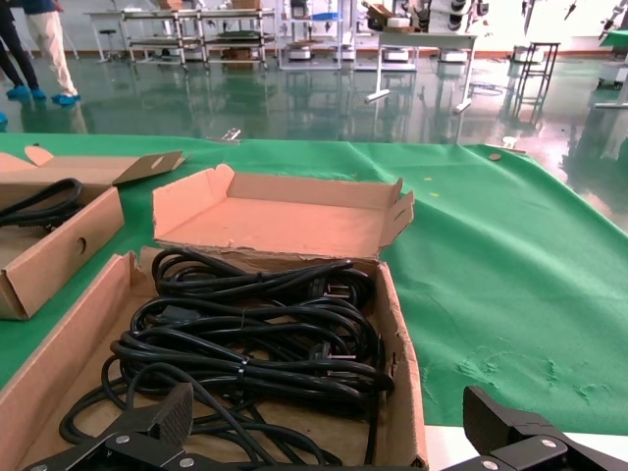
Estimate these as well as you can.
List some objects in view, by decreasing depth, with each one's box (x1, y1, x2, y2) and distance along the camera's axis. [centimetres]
white table: [84, 11, 128, 63], 511.5 cm
brown cardboard box: [222, 48, 254, 69], 485.7 cm
metal cart: [200, 8, 276, 70], 457.9 cm
black stool: [521, 42, 560, 91], 406.0 cm
white table: [366, 32, 478, 113], 285.9 cm
brown cardboard box: [0, 165, 427, 471], 45.6 cm
black power cable: [0, 179, 83, 231], 42.9 cm
brown cardboard box: [0, 146, 183, 320], 34.0 cm
black power cable: [60, 248, 393, 469], 30.8 cm
white table: [426, 426, 628, 471], 24.2 cm

